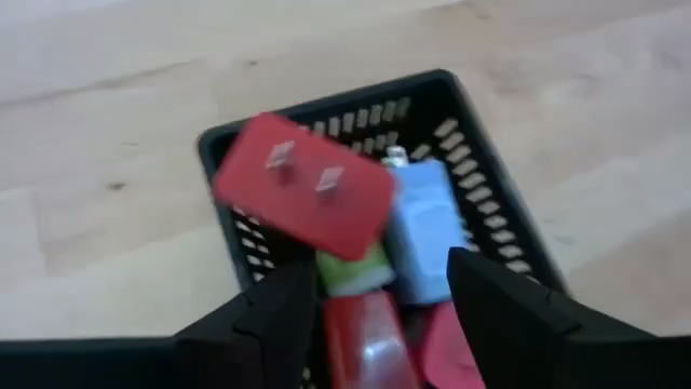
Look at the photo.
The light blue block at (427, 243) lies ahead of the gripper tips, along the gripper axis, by 3.0 cm.
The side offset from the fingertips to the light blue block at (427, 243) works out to 2.1 cm to the right.
